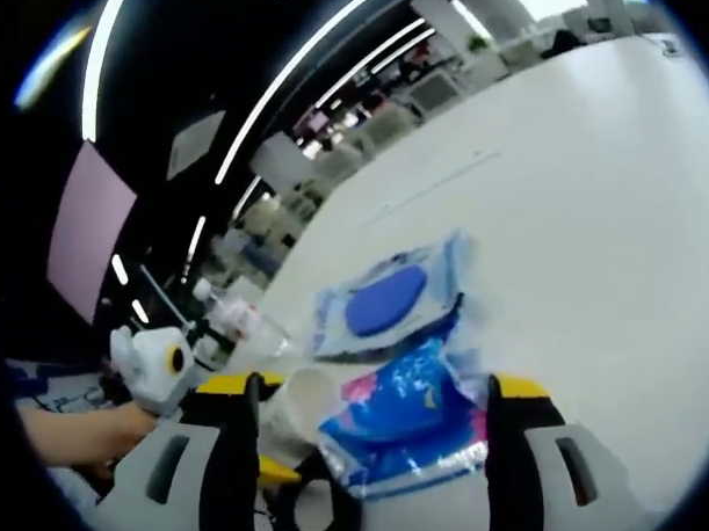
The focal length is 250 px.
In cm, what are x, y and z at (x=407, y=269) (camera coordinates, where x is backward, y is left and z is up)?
(-25.7, -5.6, -0.4)

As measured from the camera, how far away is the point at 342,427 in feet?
0.458

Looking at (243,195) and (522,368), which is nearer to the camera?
(522,368)

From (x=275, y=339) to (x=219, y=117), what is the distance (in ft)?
11.323

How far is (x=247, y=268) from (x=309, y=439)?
509.4cm

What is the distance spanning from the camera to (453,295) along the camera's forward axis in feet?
0.569

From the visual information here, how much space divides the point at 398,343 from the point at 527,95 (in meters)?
0.587

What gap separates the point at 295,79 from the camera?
3886 millimetres

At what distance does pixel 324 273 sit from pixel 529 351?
0.403 metres

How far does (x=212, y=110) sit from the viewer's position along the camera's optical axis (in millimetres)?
2305

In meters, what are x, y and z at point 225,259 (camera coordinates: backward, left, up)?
(-4.944, 2.866, 0.149)

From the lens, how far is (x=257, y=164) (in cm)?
476.5

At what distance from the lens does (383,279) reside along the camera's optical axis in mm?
281

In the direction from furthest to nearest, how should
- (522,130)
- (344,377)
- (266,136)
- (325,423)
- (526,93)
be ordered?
(266,136) → (526,93) → (522,130) → (344,377) → (325,423)

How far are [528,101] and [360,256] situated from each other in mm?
482

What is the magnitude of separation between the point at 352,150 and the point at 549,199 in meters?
2.970

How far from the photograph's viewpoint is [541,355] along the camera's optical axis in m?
0.109

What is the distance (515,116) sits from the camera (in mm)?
328

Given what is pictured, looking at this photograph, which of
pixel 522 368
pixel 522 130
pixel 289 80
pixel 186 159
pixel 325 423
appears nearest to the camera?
pixel 522 368

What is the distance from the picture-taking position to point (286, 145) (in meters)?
4.782

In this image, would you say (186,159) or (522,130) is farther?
(186,159)

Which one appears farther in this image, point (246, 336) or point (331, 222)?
point (331, 222)

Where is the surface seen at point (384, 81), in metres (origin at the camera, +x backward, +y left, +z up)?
(-2.509, -0.348, 2.376)
